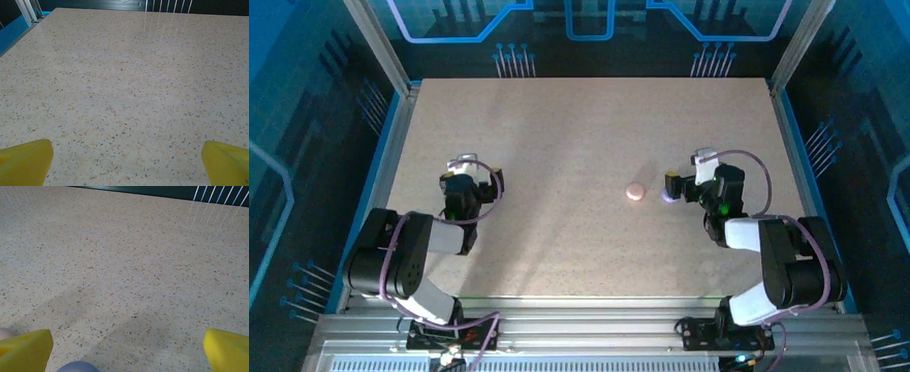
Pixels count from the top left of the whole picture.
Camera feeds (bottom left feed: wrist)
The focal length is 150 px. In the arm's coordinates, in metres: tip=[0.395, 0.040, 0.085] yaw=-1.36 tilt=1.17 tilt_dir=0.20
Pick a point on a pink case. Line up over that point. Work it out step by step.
Pink case: pixel (5, 333)
Going straight down, the gripper lands at: (125, 364)
Gap right in the image ~ -0.120 m
Gap up in the image ~ 0.025 m
Image right, in the arm's axes = (cos(yaw), sin(yaw)) = (cos(-1.36), sin(-1.36)) = (0.209, -0.978)
Image up, in the arm's axes = (-sin(yaw), cos(yaw)) = (0.978, 0.209)
Move = gap right * image right + gap up * image up = -0.120 * (0.209, -0.978) + 0.025 * (0.978, 0.209) = (-0.001, 0.123) m
Target = tip + move = (0.395, 0.040) + (-0.001, 0.123) = (0.394, 0.163) m
Length of the move = sqrt((-0.001)**2 + 0.123**2) = 0.123 m
Lined up before moving (within 0.02 m)? 0.123 >= 0.02, so no
